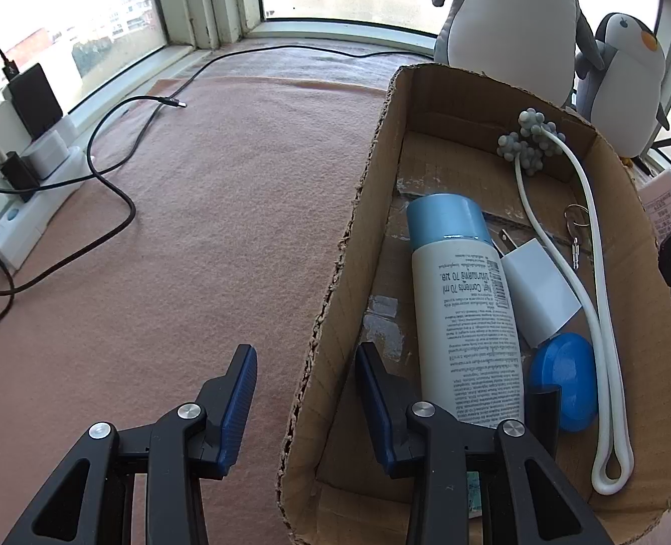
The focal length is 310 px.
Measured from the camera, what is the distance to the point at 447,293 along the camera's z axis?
4.59 inches

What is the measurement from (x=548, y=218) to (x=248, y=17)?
48.9 cm

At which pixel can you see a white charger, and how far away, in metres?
[538, 291], 0.127 metres

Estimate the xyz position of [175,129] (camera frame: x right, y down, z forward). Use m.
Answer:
(-0.143, -0.132, 0.233)

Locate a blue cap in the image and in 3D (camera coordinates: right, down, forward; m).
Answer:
(448, 222), at (0.052, -0.023, 0.134)

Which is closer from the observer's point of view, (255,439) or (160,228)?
(255,439)

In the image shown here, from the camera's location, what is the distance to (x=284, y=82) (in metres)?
0.27

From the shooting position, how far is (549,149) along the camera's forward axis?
0.17 metres

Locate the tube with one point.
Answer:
(663,204)

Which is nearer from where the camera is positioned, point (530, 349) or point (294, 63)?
point (530, 349)

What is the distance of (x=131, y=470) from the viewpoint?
5.6 cm

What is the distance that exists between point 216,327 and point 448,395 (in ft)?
0.35

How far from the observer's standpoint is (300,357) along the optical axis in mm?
136

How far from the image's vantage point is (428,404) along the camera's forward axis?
3.24 inches

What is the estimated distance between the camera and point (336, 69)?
0.998 ft

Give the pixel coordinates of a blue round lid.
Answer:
(563,380)

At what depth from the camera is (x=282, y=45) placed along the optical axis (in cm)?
35.5

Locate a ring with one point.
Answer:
(576, 223)

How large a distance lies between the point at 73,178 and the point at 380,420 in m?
0.28

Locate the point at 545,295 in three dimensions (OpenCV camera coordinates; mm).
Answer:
(103, 11, 125)

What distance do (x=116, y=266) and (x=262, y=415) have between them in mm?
128

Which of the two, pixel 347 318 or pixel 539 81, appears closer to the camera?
pixel 347 318
